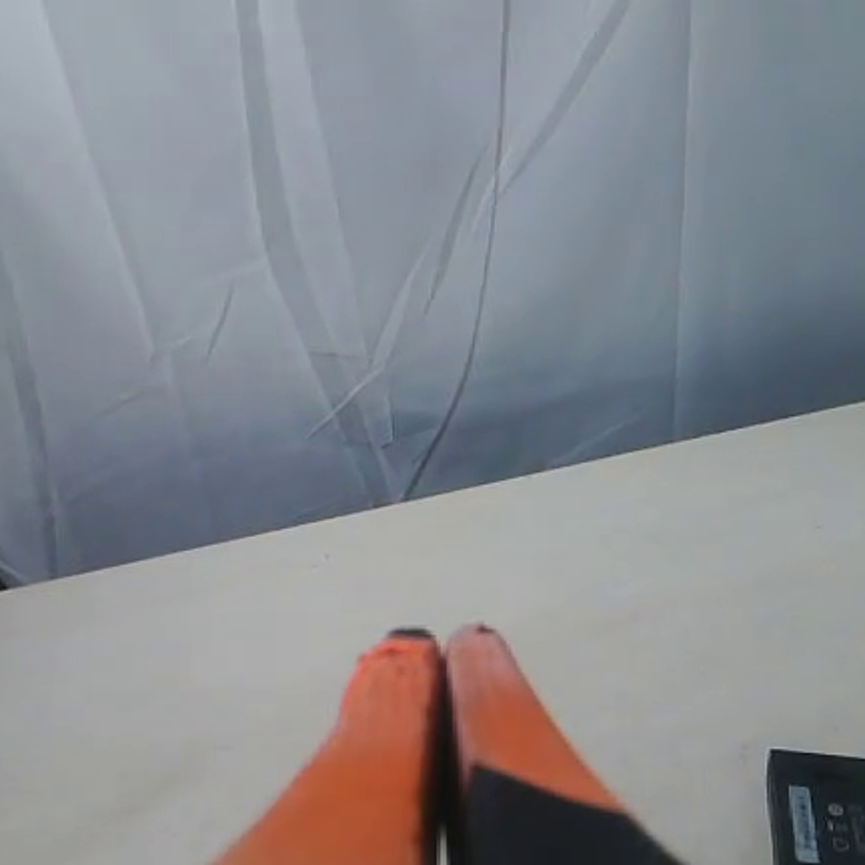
From the wrist camera, does the box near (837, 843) show up left or right of the gripper?
Right
remaining gripper advance to the box? Answer in inches. No need to be exact.
10 inches
how much up/down does the arm need to go, in the gripper frame, to face the box straight on
Answer in inches. No need to be exact.
10 inches down
